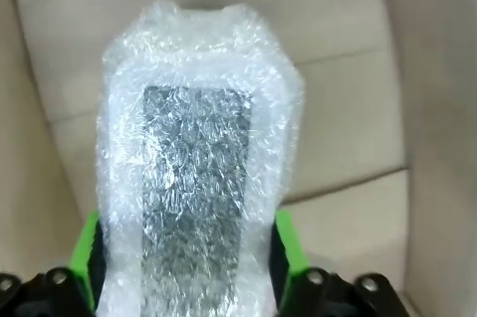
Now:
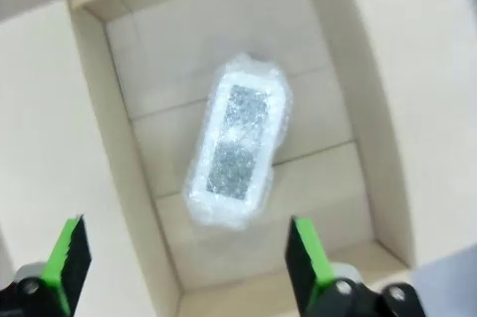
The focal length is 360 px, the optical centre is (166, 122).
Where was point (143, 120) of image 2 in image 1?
[68, 125]
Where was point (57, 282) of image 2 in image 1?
on the gripper
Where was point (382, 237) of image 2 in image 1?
[416, 298]
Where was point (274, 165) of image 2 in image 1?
[282, 201]
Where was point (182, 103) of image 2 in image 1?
hidden
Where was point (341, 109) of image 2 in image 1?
[393, 118]
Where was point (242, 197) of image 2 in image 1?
[230, 274]
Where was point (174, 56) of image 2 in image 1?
[122, 12]
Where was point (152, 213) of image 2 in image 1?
hidden
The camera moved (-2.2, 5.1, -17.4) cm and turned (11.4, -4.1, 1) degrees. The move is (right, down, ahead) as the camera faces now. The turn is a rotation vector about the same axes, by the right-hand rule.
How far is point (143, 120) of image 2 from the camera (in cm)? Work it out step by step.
Same point in image 1: (68, 125)
Lens distortion: small
Without the rotation = (68, 125) rotated by (-11.4, 4.1, -1) degrees = (94, 199)
Shift in y = 199 - 120 = 79 px
Pixels from centre = 199 - 122 = 77 px
Depth = (focal length × move down - pixels from centre × move ahead) / shift = (360 × 5.1 - 77 × (-17.4)) / 79 = (1836 - (-1339.8)) / 79 = 3175.8 / 79 = 40.2 cm
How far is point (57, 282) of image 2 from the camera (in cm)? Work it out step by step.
Same point in image 1: it moves with the camera, so can't triangulate
Depth ≈ 9.7 cm
